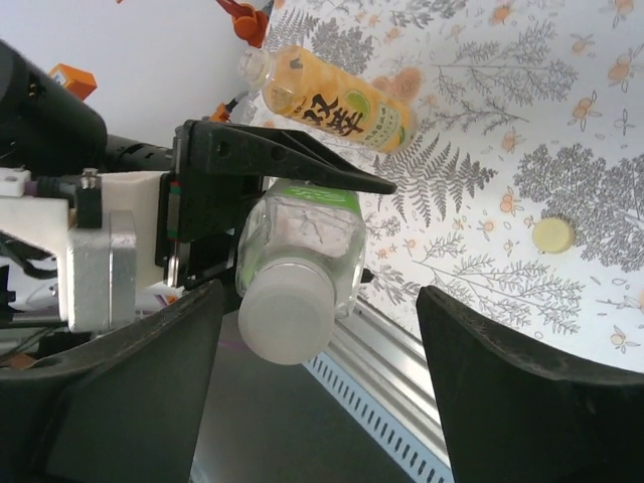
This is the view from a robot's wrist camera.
Question: If a laser pointer held at the white-capped green-label bottle at (303, 235) put its dot on the yellowish cap at (552, 233), in which direction across the image was it shining, right or left?
Answer: right

Question: To slide the yellowish cap at (552, 233) away from the white-capped green-label bottle at (303, 235), which way do I push it, left or right, from the camera's view?
Answer: right

Question: In a top-to-bottom list of what's in the photo, would the white cap at (288, 313) be placed ahead of the yellowish cap at (552, 233)?
Answer: no

Question: If the yellowish cap at (552, 233) were put where the white-capped green-label bottle at (303, 235) is and the white-capped green-label bottle at (303, 235) where the yellowish cap at (552, 233) is, would the white-capped green-label bottle at (303, 235) be moving away from the camera?
Answer: yes

